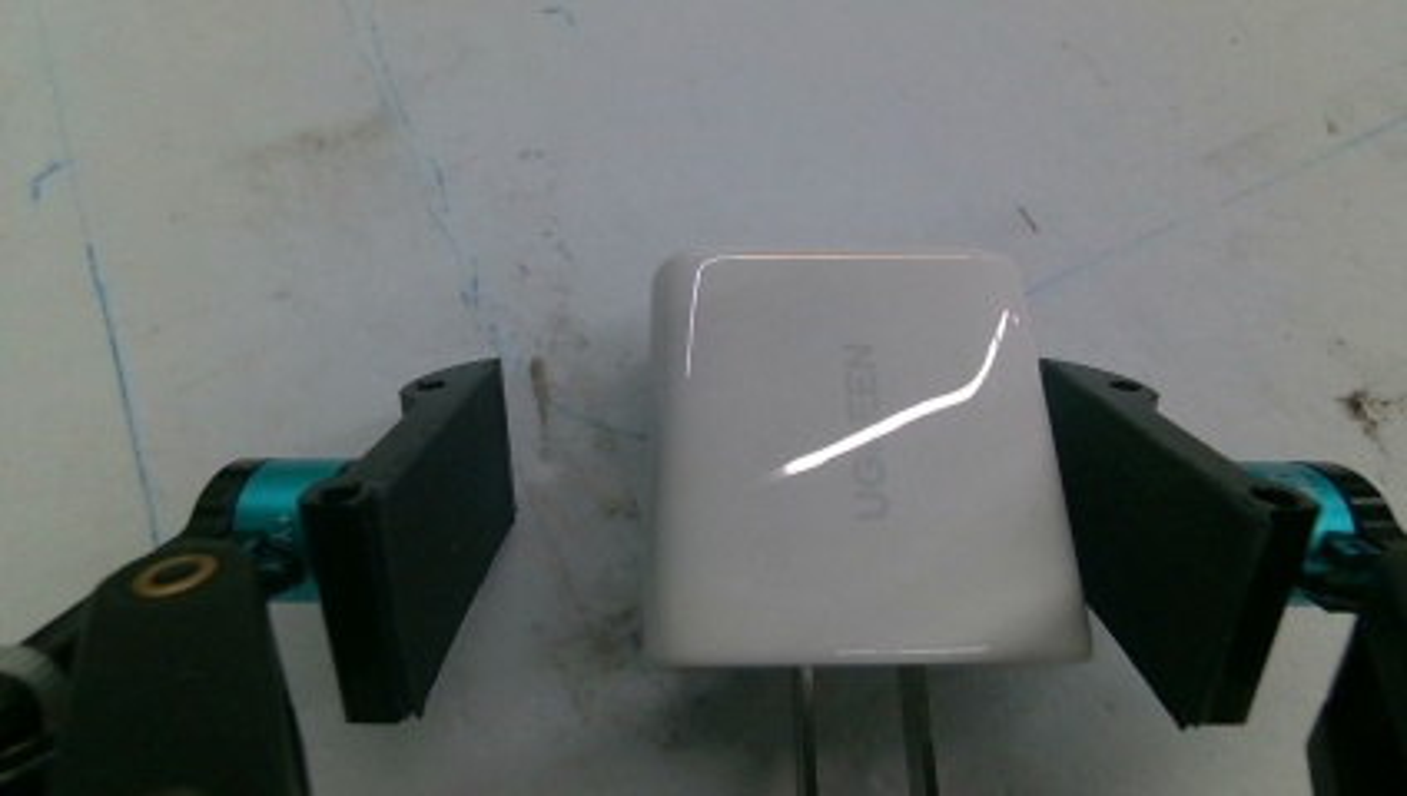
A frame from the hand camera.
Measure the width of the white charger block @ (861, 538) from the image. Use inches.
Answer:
Something like 1.6 inches.
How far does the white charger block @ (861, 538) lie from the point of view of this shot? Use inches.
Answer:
The camera is 2.9 inches from the white charger block @ (861, 538).
